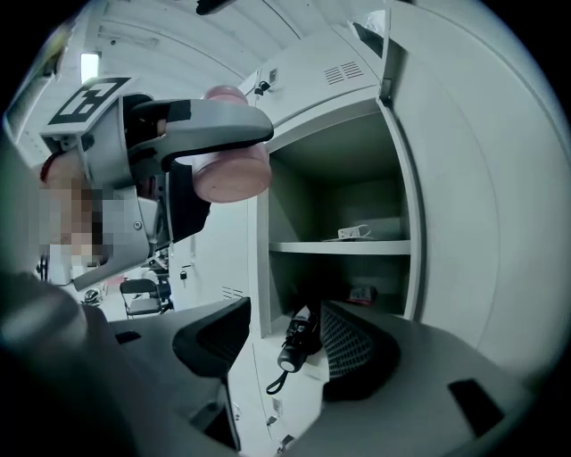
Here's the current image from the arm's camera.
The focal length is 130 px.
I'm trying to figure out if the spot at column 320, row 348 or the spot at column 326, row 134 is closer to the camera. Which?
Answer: the spot at column 320, row 348
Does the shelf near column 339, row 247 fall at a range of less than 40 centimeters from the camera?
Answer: yes
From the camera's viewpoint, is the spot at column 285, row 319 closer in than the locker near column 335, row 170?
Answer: yes
